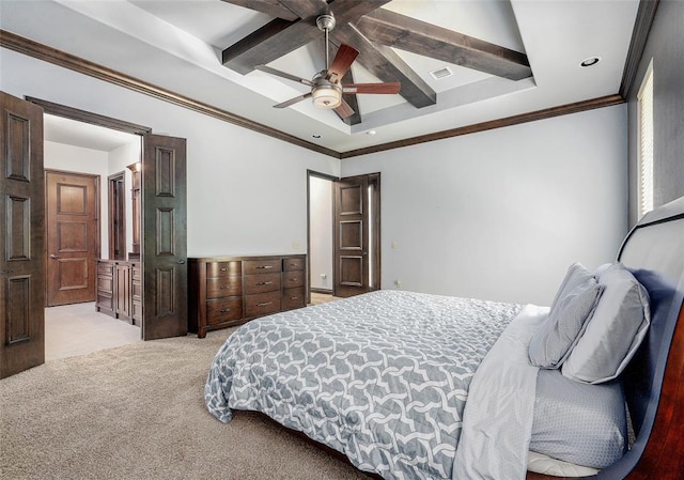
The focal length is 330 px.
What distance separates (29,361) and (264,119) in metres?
3.59

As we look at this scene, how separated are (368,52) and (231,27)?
1293 millimetres

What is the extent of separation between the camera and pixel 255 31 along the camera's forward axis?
3023mm

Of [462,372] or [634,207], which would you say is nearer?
[462,372]

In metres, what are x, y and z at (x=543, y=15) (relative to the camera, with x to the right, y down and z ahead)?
(1.52, -1.69, 2.47)

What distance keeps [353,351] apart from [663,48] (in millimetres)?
2711

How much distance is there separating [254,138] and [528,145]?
3748mm

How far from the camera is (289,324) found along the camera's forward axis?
1975 mm

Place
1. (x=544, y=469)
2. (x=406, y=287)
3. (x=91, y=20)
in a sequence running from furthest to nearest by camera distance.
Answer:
(x=406, y=287)
(x=91, y=20)
(x=544, y=469)

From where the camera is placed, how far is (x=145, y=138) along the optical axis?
356 centimetres

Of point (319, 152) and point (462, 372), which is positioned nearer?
point (462, 372)

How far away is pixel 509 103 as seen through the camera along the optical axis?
3955 millimetres

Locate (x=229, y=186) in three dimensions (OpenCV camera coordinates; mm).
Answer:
(-1524, -722, 4438)

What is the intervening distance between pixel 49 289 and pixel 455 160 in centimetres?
691

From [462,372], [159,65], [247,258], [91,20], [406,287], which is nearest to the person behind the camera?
[462,372]

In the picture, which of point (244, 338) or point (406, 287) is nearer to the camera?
point (244, 338)

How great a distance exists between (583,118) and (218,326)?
16.4ft

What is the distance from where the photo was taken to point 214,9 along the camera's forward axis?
2.79 metres

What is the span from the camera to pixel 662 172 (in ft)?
7.14

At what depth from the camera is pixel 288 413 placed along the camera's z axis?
66.0 inches

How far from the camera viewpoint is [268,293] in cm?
439

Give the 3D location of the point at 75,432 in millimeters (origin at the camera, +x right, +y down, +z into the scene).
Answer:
(-1514, 1093, 1864)

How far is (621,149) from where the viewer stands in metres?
3.74
